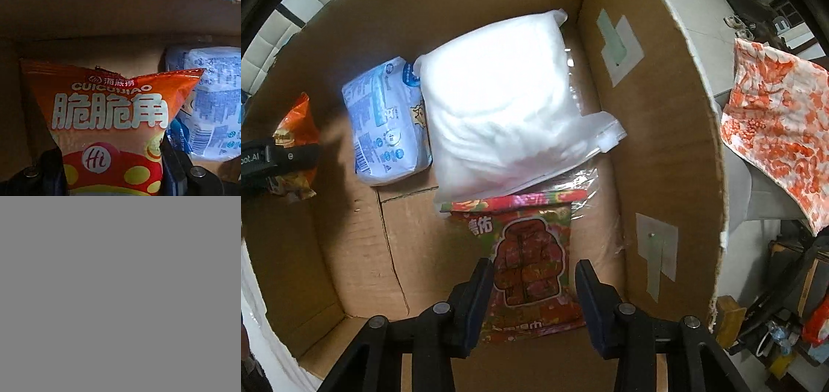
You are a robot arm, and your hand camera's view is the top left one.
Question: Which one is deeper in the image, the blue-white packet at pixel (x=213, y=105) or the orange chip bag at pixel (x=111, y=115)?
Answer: the blue-white packet

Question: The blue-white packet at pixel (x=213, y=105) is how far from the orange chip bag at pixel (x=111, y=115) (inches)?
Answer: about 3.5 inches

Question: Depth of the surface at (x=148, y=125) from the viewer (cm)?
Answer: about 8.6 centimeters

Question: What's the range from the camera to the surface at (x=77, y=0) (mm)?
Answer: about 52 millimeters

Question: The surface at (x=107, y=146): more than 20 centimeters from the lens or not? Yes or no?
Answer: no

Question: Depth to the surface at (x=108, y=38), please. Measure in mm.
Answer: about 151 millimeters

